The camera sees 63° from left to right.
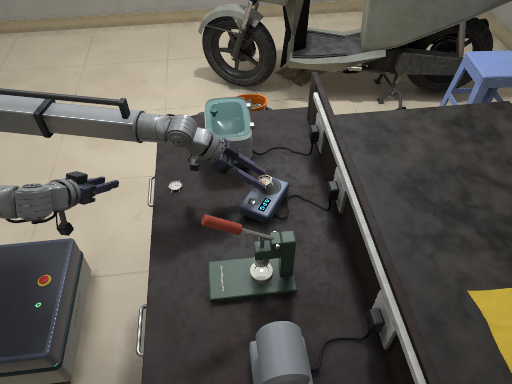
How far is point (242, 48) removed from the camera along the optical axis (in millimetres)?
2609

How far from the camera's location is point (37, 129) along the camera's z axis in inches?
39.43

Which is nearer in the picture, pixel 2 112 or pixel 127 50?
pixel 2 112

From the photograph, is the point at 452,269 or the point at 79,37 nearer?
the point at 452,269

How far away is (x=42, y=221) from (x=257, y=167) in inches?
20.21

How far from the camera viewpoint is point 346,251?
100.7 cm

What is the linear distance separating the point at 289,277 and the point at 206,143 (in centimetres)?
36.2

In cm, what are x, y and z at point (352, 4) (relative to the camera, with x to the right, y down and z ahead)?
(81.3, -157.9, 351.3)

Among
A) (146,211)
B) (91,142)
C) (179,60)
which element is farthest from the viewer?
(179,60)

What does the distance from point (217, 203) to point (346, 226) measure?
0.342 metres

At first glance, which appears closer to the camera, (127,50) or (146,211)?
(146,211)

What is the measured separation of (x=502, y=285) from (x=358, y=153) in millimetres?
515

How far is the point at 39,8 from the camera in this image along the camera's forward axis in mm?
3256

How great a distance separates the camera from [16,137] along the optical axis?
248.3 centimetres

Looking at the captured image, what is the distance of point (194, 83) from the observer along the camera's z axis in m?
2.851

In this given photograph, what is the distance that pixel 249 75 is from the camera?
2.711 metres

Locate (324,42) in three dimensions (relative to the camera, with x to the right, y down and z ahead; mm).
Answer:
(430, -938, 2617)

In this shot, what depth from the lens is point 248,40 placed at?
2.564 meters

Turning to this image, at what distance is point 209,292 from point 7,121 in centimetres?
63.3

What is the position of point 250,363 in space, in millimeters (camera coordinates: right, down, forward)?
(-11, 341, 830)

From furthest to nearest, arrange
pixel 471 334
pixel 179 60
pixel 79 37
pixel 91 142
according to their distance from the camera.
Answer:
pixel 79 37, pixel 179 60, pixel 91 142, pixel 471 334

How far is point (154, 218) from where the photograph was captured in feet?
3.548

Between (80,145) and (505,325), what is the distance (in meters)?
2.258
